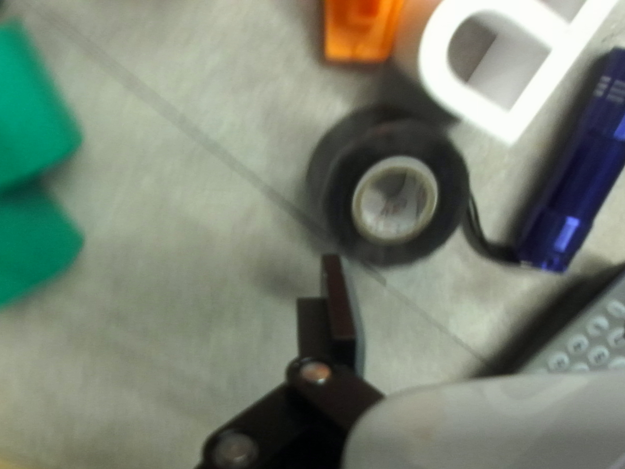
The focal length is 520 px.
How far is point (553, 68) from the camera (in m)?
0.17
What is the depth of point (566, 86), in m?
0.21
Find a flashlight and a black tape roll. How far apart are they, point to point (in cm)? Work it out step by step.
Flashlight: at (598, 160), depth: about 20.3 cm
Black tape roll: at (449, 203), depth: about 19.6 cm
Offset in the image plane: about 6.3 cm
Depth offset = 20.3 - 19.6 = 0.7 cm
Distance = sqrt(offset in the image plane^2 + depth offset^2) = sqrt(6.3^2 + 0.7^2) = 6.3 cm
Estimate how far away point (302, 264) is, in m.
0.24
